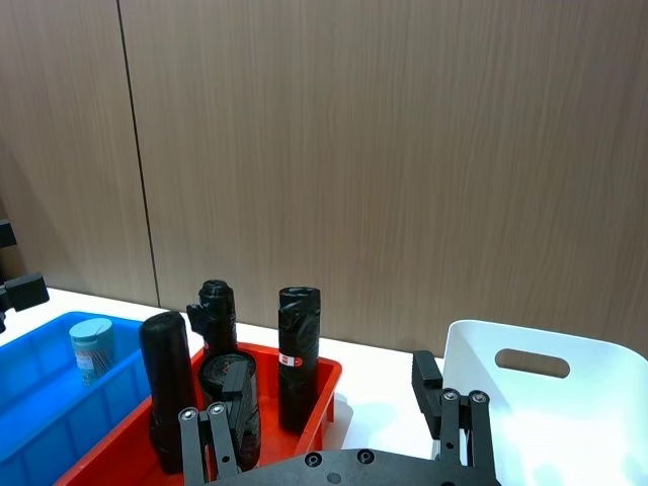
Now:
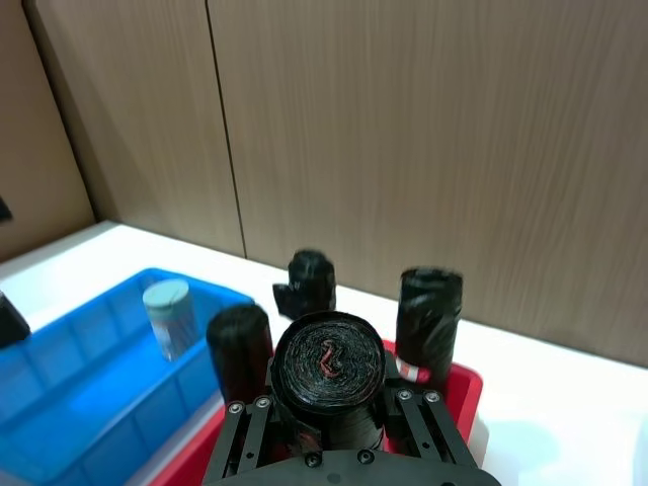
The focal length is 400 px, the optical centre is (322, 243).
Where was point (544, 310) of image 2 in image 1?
[394, 326]
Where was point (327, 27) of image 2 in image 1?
[228, 124]
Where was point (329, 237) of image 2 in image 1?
[233, 283]
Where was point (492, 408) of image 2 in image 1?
[357, 397]
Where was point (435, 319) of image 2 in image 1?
[302, 317]
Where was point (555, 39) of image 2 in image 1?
[375, 141]
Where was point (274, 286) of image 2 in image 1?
[188, 306]
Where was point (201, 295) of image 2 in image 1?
[123, 328]
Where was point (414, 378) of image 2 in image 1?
[292, 364]
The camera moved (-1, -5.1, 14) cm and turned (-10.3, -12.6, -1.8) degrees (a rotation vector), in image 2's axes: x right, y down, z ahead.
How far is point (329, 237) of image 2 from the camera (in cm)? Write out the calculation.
In image 1: (233, 283)
Lens distortion: small
Without the rotation = (233, 283) rotated by (10.3, 12.6, 1.8) degrees = (323, 209)
Disparity in y = 209 - 237 = -28 px
Pixels from centre = 209 - 243 = -34 px
Depth = (focal length * move down - pixels from centre * move ahead) / disparity = (400 * (-5.1) - (-34) * 14) / (-28) = (-2040 - (-476)) / (-28) = -1564 / (-28) = 55.9 cm
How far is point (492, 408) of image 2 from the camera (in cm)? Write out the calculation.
In image 1: (357, 397)
Lens distortion: small
Without the rotation = (357, 397) rotated by (10.3, 12.6, 1.8) degrees = (441, 326)
Disparity in y = 326 - 408 = -82 px
Pixels from centre = 326 - 243 = 83 px
Depth = (focal length * move down - pixels from centre * move ahead) / disparity = (400 * (-5.1) - 83 * 14) / (-82) = (-2040 - 1162) / (-82) = -3202 / (-82) = 39.0 cm
